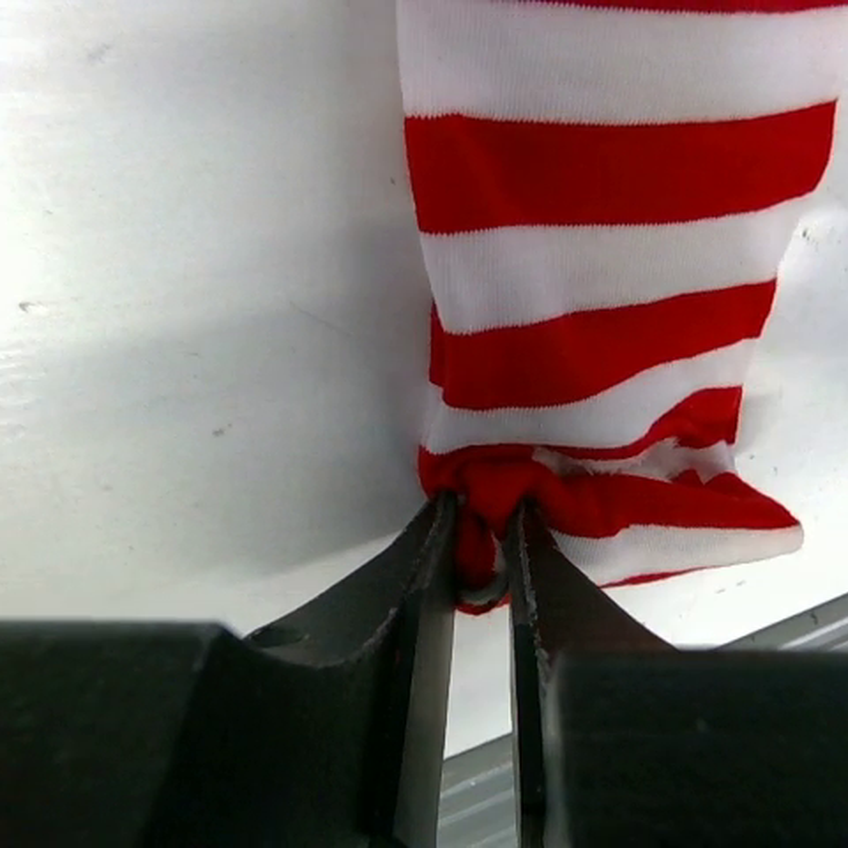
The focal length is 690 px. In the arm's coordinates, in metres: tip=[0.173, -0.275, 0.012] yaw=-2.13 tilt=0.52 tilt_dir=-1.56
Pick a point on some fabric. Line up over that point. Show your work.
Fabric: at (619, 158)
Where the gripper would land: (485, 510)
Error right in the image ≈ 0.025 m
Error up in the image ≈ 0.071 m
Image right, in the arm's axes = (cos(yaw), sin(yaw)) = (cos(-2.13), sin(-2.13)) = (-0.531, -0.848)
Image up, in the arm's axes = (-sin(yaw), cos(yaw)) = (0.848, -0.531)
Move = error right × image right + error up × image up = 0.025 × (-0.531, -0.848) + 0.071 × (0.848, -0.531) = (0.047, -0.059) m
Goal = tip + move = (0.173, -0.275) + (0.047, -0.059) = (0.220, -0.334) m
Length of the move = √(0.047² + (-0.059)²) = 0.075 m
Already lined up (within 0.02 m)? 0.075 ≥ 0.02, so no
